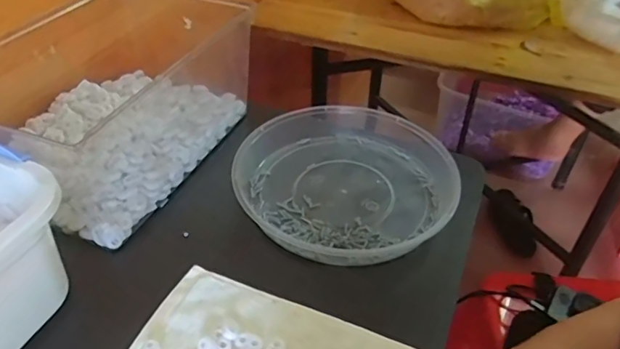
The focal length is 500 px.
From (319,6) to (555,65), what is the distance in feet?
1.56

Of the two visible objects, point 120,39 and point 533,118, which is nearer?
point 120,39

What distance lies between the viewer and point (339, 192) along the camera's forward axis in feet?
1.84

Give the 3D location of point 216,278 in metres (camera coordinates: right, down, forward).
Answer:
(-0.086, 0.096, 0.463)

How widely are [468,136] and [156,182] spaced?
1.64 metres

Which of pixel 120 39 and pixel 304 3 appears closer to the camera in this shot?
pixel 120 39

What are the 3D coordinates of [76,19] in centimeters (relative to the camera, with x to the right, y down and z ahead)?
(-28.8, -19.0, 62.1)

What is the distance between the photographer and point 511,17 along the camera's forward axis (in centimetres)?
93.6

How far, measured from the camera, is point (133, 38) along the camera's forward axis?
71.3 centimetres

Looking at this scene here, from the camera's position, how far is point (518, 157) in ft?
5.42

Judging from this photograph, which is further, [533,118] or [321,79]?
[533,118]

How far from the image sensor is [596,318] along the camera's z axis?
0.40 metres

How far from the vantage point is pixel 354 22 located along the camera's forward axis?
0.97 metres

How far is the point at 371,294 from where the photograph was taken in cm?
81.4

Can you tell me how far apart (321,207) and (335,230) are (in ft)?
0.11

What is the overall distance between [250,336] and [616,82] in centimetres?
72.6

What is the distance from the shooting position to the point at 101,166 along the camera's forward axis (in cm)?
53.4

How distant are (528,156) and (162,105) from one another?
1360 mm

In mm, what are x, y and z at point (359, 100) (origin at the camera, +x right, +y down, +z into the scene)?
(177, -262, 1790)

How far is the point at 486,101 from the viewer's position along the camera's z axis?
1737mm

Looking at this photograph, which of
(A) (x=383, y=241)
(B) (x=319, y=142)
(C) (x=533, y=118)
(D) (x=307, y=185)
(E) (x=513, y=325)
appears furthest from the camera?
(C) (x=533, y=118)

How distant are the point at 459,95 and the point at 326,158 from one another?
134.9cm

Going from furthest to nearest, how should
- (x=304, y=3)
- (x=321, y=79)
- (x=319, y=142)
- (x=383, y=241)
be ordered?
(x=321, y=79)
(x=304, y=3)
(x=319, y=142)
(x=383, y=241)
